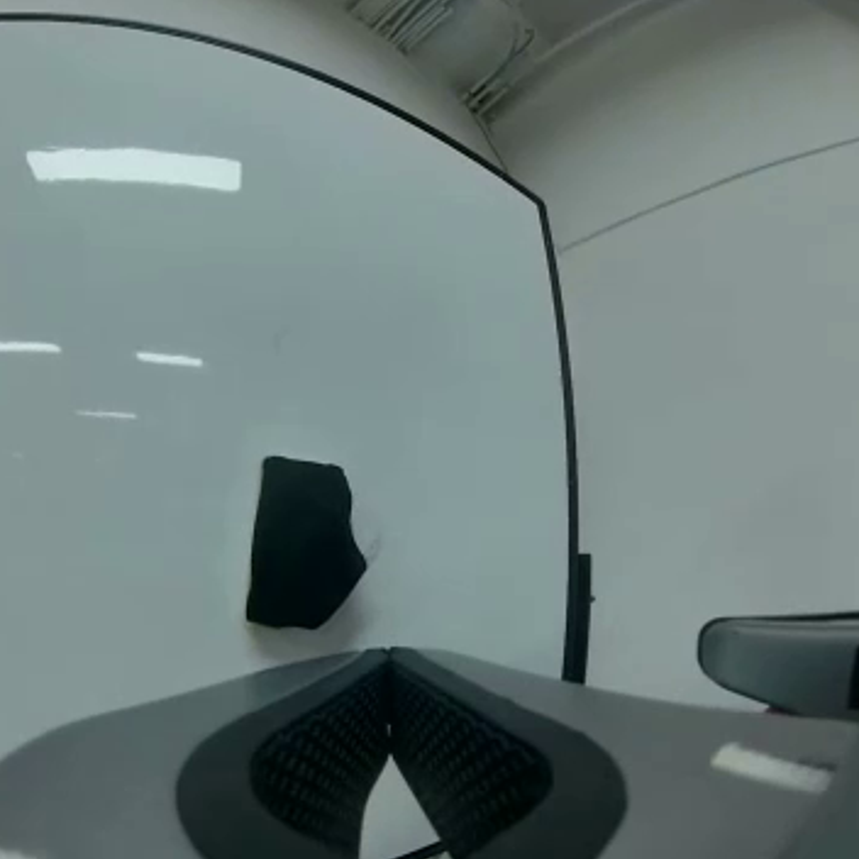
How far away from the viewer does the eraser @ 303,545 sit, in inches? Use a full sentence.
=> The eraser @ 303,545 appears at a camera distance of 8.9 in.
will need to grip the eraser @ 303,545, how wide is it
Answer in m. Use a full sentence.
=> A gripper closing on the eraser @ 303,545 needs an opening of about 0.071 m.
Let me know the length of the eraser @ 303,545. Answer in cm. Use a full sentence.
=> The estimated length of the eraser @ 303,545 is 10.5 cm.
